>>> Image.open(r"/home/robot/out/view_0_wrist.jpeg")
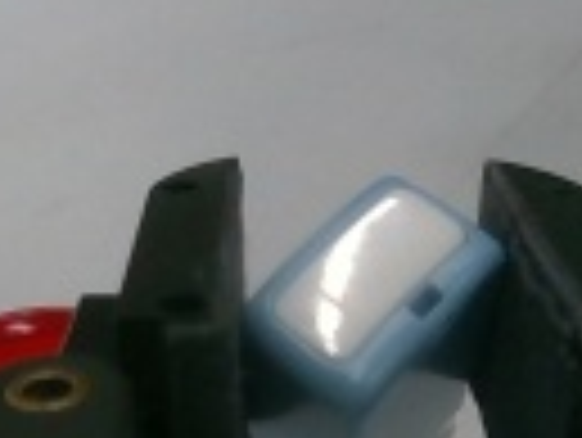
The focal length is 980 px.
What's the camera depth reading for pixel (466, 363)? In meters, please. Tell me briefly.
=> The depth at pixel (466, 363) is 0.108 meters.
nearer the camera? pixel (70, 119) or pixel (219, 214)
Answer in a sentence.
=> From the camera's viewpoint, the closer of pixel (70, 119) and pixel (219, 214) is pixel (219, 214).
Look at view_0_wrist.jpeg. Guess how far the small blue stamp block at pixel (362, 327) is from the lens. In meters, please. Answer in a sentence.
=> The depth at the small blue stamp block at pixel (362, 327) is 0.096 meters.
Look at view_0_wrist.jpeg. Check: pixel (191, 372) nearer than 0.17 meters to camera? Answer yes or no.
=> yes
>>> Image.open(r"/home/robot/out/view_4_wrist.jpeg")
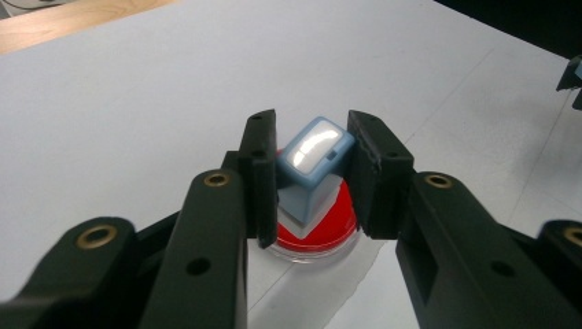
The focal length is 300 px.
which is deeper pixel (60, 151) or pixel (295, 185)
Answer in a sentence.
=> In terms of distance to the camera, between pixel (60, 151) and pixel (295, 185) the larger belongs to pixel (60, 151).
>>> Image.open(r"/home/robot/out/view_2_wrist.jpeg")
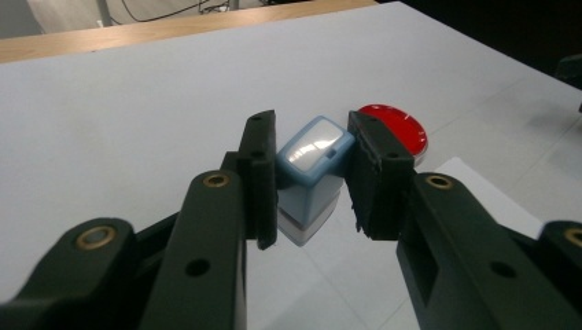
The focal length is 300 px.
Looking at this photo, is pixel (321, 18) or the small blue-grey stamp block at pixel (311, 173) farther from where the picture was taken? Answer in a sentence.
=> Measured from the camera, the farther of pixel (321, 18) and the small blue-grey stamp block at pixel (311, 173) is pixel (321, 18).
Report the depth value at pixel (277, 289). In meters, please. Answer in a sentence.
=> In this image, the depth of pixel (277, 289) is roughly 0.188 meters.
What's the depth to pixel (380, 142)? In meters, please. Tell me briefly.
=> The distance from the camera to pixel (380, 142) is 0.091 meters.
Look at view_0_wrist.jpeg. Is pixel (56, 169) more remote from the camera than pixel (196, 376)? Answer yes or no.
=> yes
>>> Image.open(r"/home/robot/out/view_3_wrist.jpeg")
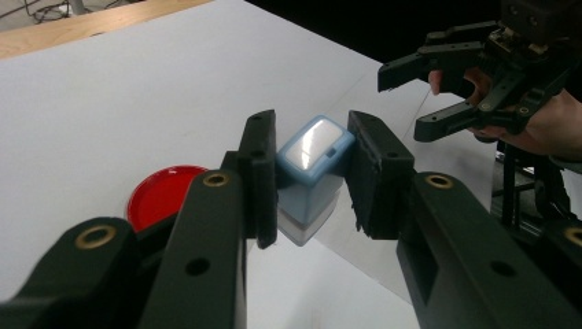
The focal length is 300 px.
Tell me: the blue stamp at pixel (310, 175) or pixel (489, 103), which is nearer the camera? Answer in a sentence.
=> Looking at the blue stamp at pixel (310, 175) and pixel (489, 103), what sits nearer the lens is the blue stamp at pixel (310, 175).
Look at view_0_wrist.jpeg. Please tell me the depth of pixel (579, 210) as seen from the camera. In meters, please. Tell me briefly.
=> Pixel (579, 210) appears at a camera distance of 0.104 meters.
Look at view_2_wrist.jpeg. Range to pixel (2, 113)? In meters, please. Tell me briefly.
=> The camera sees pixel (2, 113) at a depth of 0.246 meters.
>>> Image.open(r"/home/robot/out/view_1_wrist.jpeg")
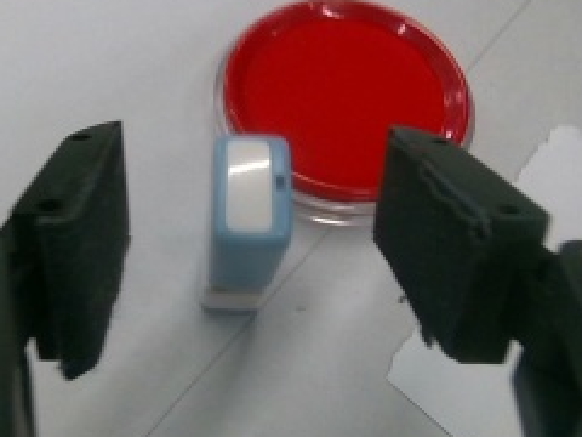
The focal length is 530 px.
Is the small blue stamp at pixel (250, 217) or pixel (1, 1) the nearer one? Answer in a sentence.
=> Between pixel (1, 1) and the small blue stamp at pixel (250, 217), the nearer to the camera turns out to be the small blue stamp at pixel (250, 217).
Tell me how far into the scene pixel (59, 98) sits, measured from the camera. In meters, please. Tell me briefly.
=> The z-distance from the camera to pixel (59, 98) is 0.168 meters.
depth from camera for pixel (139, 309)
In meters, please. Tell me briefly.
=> Pixel (139, 309) lies at roughly 0.142 meters from the camera.
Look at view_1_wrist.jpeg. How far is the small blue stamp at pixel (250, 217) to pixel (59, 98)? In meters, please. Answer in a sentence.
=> The vector from the small blue stamp at pixel (250, 217) to pixel (59, 98) has a length of 0.101 meters.
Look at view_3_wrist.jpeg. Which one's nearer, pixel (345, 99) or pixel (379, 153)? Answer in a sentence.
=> From the camera's viewpoint, the closer of pixel (345, 99) and pixel (379, 153) is pixel (379, 153).
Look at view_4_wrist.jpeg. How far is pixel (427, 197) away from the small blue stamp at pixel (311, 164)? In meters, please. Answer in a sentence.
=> As the crow flies, pixel (427, 197) to the small blue stamp at pixel (311, 164) is 0.034 meters.
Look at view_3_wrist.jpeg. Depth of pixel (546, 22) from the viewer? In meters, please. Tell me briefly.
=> The depth at pixel (546, 22) is 0.193 meters.
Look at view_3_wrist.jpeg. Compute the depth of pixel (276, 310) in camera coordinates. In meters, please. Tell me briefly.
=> In camera coordinates, pixel (276, 310) has a depth of 0.195 meters.
